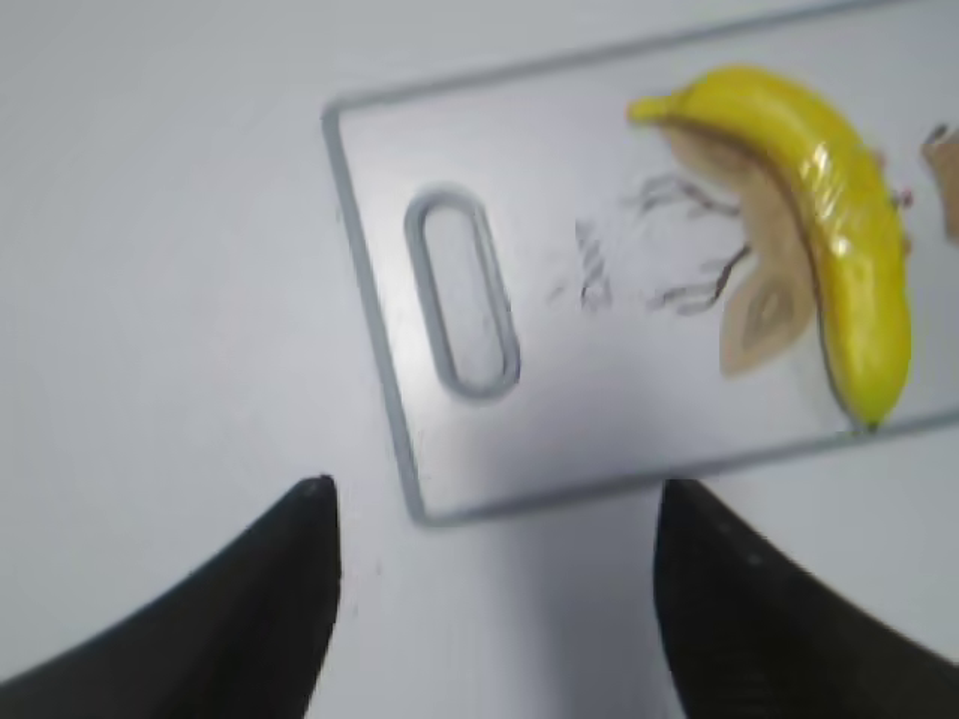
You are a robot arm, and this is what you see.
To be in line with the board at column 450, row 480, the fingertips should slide 2.0cm to the left.
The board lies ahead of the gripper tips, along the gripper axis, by 20.3cm.
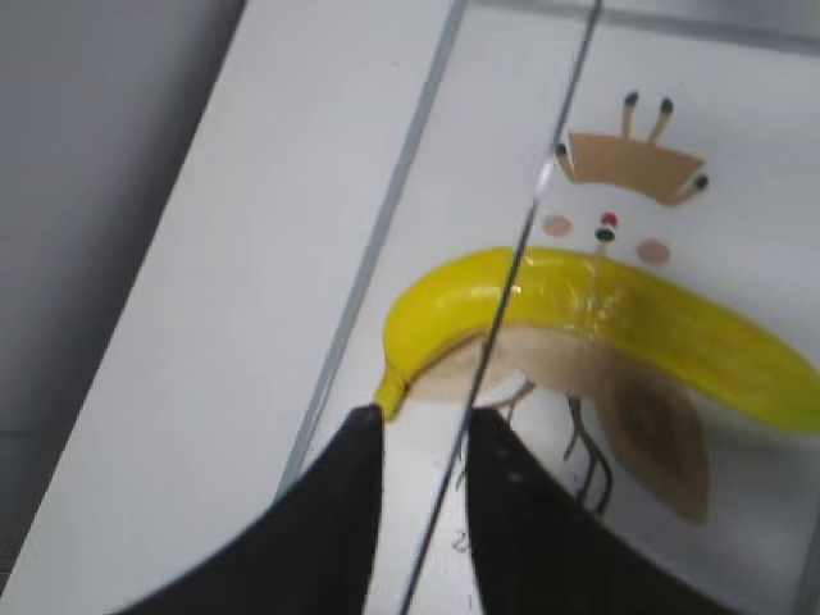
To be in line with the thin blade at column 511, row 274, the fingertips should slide 4.0cm to the right.
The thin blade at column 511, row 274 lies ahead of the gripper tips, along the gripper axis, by 16.4cm.
